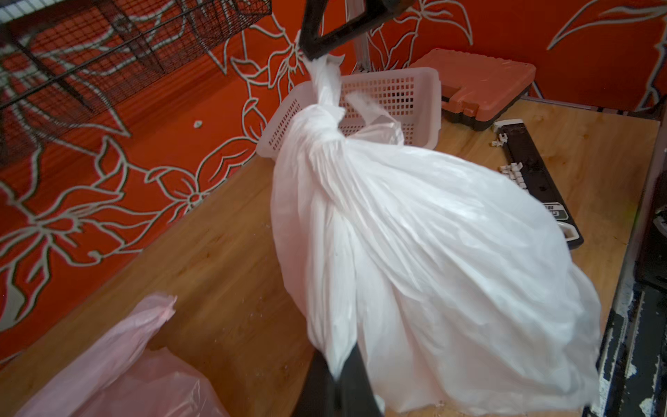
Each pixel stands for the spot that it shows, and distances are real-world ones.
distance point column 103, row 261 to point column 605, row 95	1117 mm
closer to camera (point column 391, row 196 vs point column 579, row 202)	Point column 391, row 196
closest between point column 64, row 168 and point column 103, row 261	Point column 64, row 168
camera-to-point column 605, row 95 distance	500 mm
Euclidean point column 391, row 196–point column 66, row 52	550 mm
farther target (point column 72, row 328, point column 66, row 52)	Point column 72, row 328
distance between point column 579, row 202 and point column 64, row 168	846 mm
